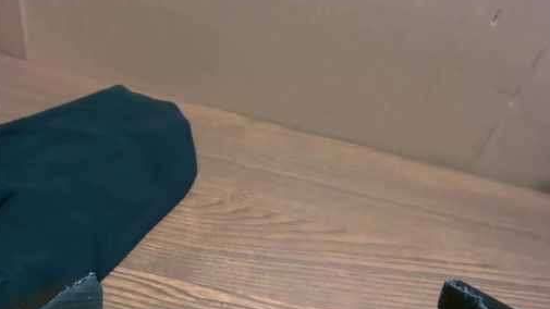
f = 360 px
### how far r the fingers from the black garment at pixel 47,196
305 millimeters

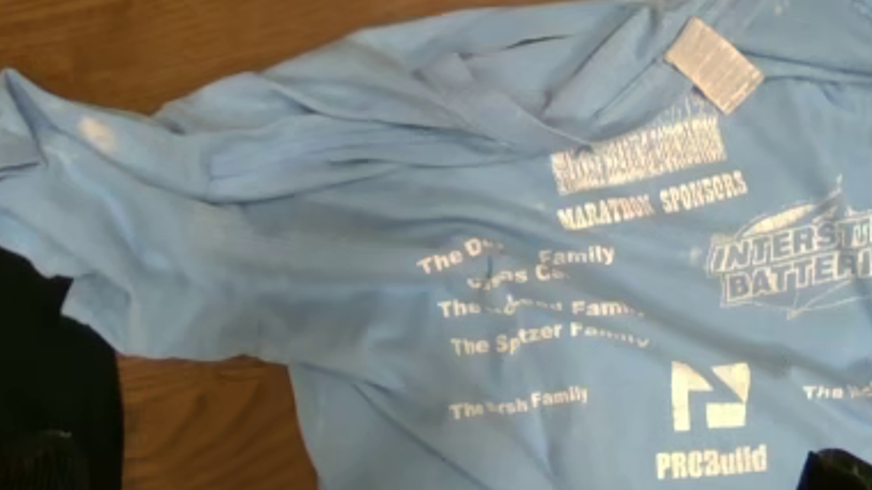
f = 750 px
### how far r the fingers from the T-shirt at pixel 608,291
295 millimeters

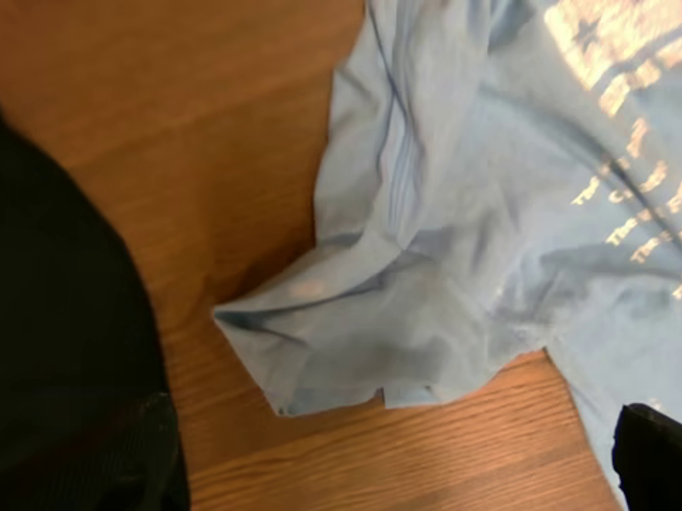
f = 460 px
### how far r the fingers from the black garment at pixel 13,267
288 millimeters

